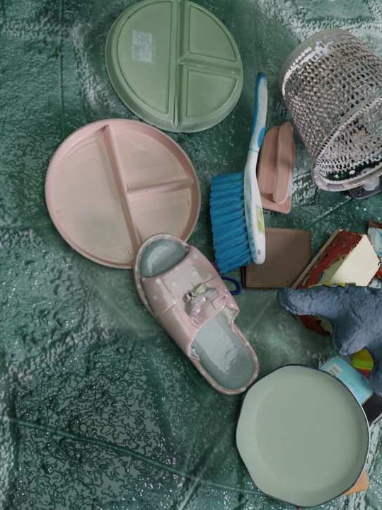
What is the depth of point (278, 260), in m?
1.04
